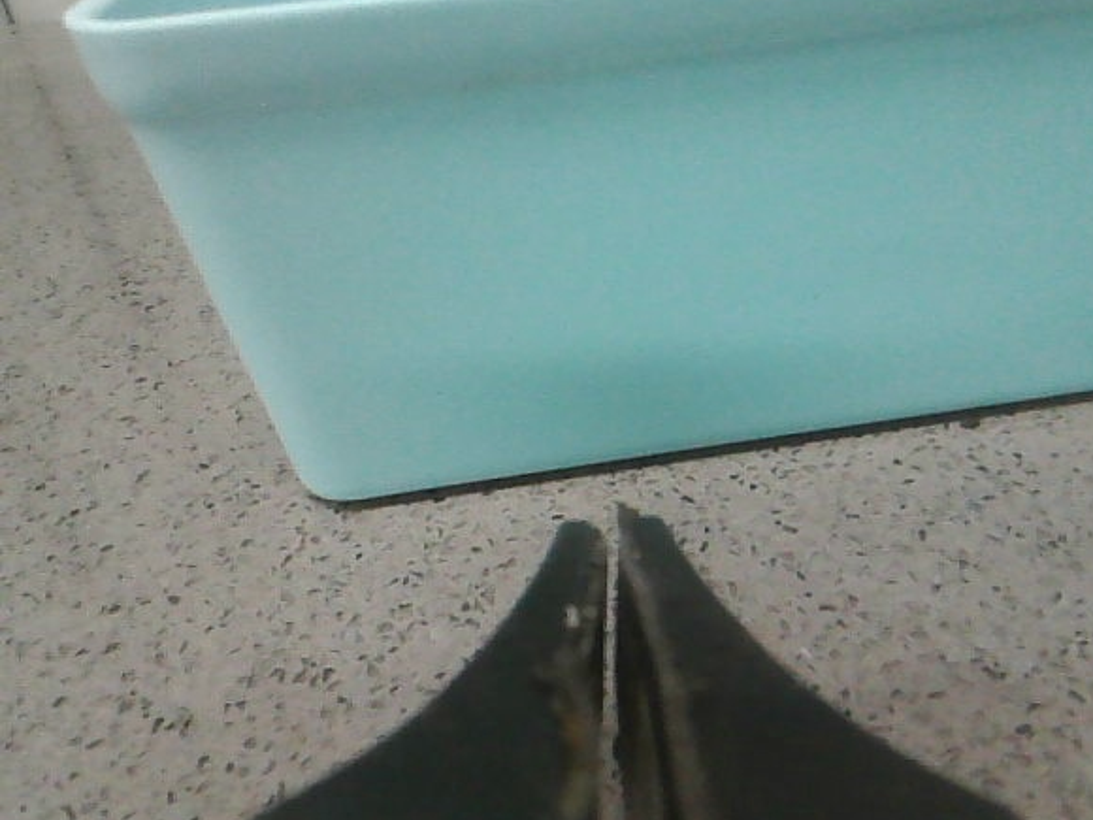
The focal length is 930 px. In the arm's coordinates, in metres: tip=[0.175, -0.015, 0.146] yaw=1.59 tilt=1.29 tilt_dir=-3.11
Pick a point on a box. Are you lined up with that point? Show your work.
Box: pixel (530, 212)
Where the gripper would land, going straight down: (603, 808)
Offset right in the image: about -0.012 m
Offset up in the image: about 0.068 m
Image right, in the arm's axes = (cos(yaw), sin(yaw)) = (cos(1.59), sin(1.59)) = (-0.019, 1.000)
Image up, in the arm's axes = (-sin(yaw), cos(yaw)) = (-1.000, -0.019)
Move = offset right * image right + offset up * image up = -0.012 * (-0.019, 1.000) + 0.068 * (-1.000, -0.019) = (-0.068, -0.013) m
Target = tip + move = (0.175, -0.015) + (-0.068, -0.013) = (0.107, -0.028) m
Distance to move = sqrt((-0.068)^2 + (-0.013)^2) = 0.069 m
Lined up (within 0.02 m)? 0.069 >= 0.02, so no
